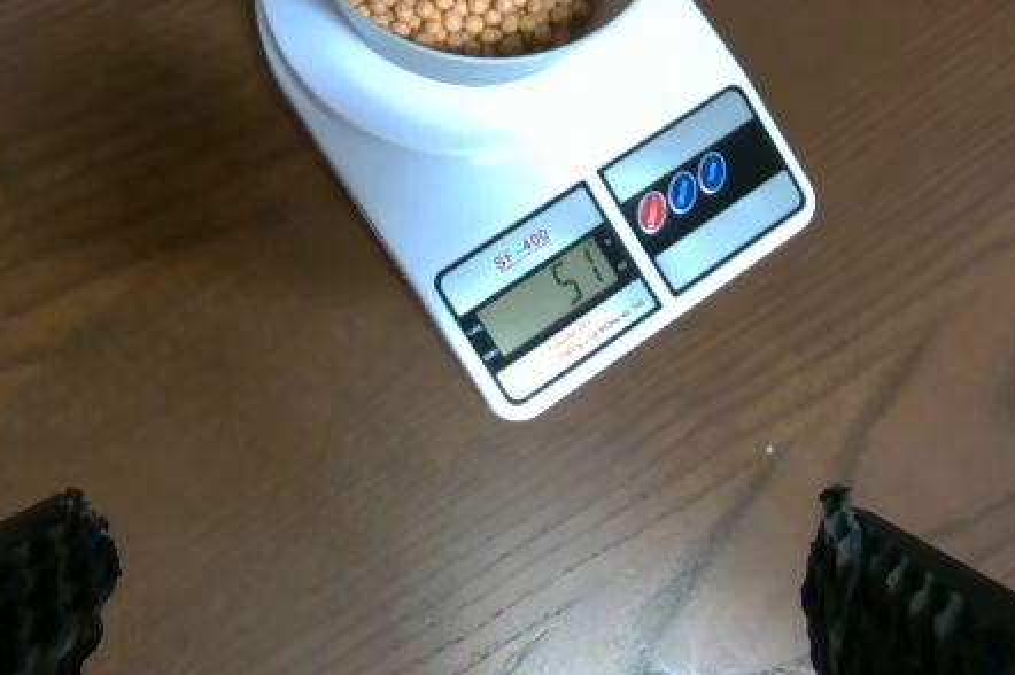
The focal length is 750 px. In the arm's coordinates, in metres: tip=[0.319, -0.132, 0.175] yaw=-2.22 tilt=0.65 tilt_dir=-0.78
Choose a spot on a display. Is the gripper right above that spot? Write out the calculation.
Display: at (575, 276)
Going straight down, the gripper lands at: (412, 469)
Error right in the picture ≈ 0.057 m
Error up in the picture ≈ 0.069 m
Picture right, in the arm's axes = (cos(yaw), sin(yaw)) = (cos(-2.22), sin(-2.22)) = (-0.605, -0.797)
Picture up, in the arm's axes = (-sin(yaw), cos(yaw)) = (0.797, -0.605)
Move = error right × picture right + error up × picture up = 0.057 × (-0.605, -0.797) + 0.069 × (0.797, -0.605) = (0.021, -0.087) m
Goal = tip + move = (0.319, -0.132) + (0.021, -0.087) = (0.340, -0.219) m
Distance to move = √(0.021² + (-0.087)²) = 0.089 m
Lined up (within 0.02 m)? 0.089 ≥ 0.02, so no
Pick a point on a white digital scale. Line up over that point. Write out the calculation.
White digital scale: at (575, 194)
Going straight down, the gripper lands at: (412, 469)
Error right in the picture ≈ 0.056 m
Error up in the picture ≈ 0.099 m
Picture right, in the arm's axes = (cos(yaw), sin(yaw)) = (cos(-2.22), sin(-2.22)) = (-0.605, -0.797)
Picture up, in the arm's axes = (-sin(yaw), cos(yaw)) = (0.797, -0.605)
Move = error right × picture right + error up × picture up = 0.056 × (-0.605, -0.797) + 0.099 × (0.797, -0.605) = (0.045, -0.105) m
Goal = tip + move = (0.319, -0.132) + (0.045, -0.105) = (0.364, -0.237) m
Distance to move = √(0.045² + (-0.105)²) = 0.114 m
Lined up already (within 0.02 m)? 0.114 ≥ 0.02, so no
